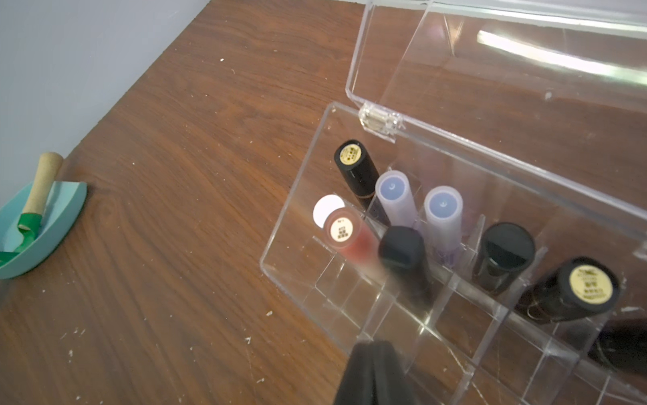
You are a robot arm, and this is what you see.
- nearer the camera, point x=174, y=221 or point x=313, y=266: point x=313, y=266
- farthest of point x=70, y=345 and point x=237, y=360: point x=70, y=345
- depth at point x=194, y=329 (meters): 0.25
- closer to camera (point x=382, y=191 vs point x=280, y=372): point x=382, y=191
